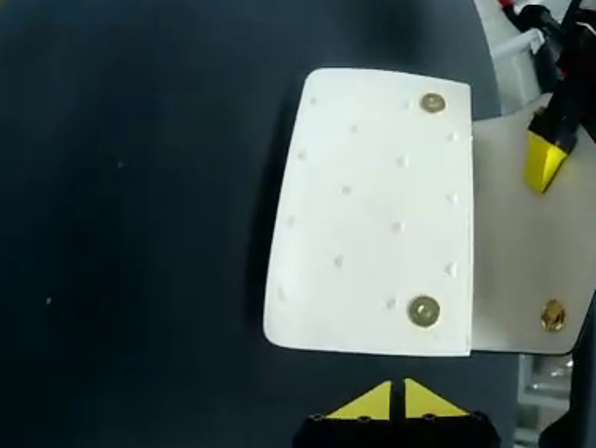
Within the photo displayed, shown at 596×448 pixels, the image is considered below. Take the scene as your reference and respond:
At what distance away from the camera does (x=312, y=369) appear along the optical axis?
0.807 ft

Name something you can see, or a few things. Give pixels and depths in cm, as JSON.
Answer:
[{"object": "metal snap", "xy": [423, 313], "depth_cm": 17.4}]

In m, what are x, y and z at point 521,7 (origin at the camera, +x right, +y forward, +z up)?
(2.013, 2.316, 2.341)

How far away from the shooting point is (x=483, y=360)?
34.1cm

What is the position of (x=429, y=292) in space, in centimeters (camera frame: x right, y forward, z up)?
(7.4, 17.7, -3.9)

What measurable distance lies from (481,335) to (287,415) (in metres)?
0.159

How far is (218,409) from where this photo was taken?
208 mm

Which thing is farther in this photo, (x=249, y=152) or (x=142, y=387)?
(x=249, y=152)

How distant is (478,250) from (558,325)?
84 mm

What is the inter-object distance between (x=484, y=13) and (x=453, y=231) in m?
3.095

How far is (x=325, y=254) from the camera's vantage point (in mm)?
196

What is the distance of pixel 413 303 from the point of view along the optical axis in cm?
17.7

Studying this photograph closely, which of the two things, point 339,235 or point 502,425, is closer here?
point 339,235

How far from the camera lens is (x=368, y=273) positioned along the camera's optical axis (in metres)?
0.187

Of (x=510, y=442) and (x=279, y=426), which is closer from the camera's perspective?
(x=279, y=426)

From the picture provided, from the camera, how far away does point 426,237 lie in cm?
18.7

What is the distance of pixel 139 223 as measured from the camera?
8.33 inches

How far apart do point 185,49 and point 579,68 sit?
0.288 meters
